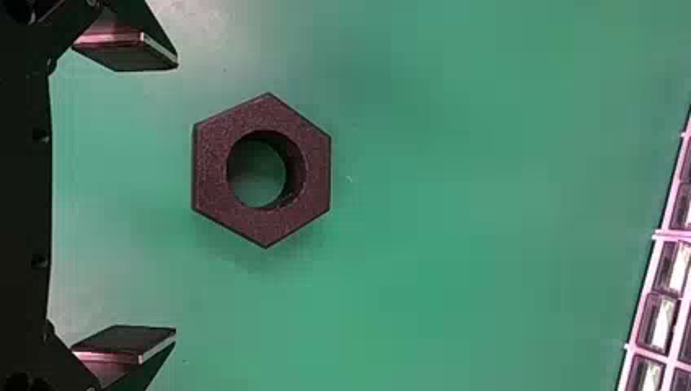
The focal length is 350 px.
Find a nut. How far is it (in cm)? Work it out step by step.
Pixel: (263, 121)
Edge pixels: (261, 96), (261, 246)
Size in the image = 246 - 96 = 150 px
Physical size: about 9.4 cm
Depth = focal length * physical size / size in the image = 350 * 9.4 / 150 = 21.9 cm
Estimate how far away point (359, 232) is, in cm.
30.5
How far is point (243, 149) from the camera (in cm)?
26.4
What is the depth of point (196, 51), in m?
0.25
